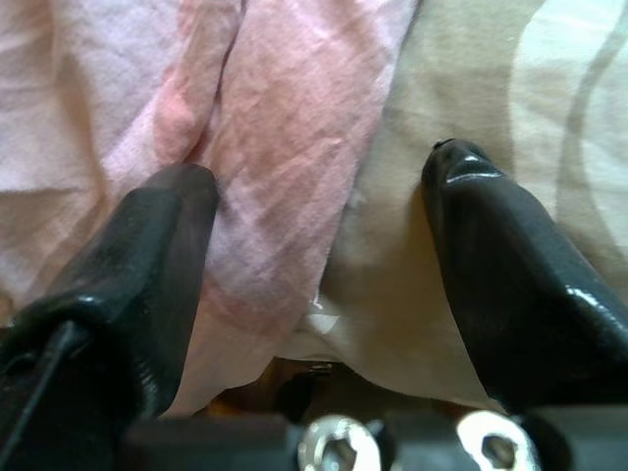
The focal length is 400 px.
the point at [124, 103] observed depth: 9.4 cm
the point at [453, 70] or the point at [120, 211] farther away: the point at [453, 70]
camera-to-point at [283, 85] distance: 8.8 cm
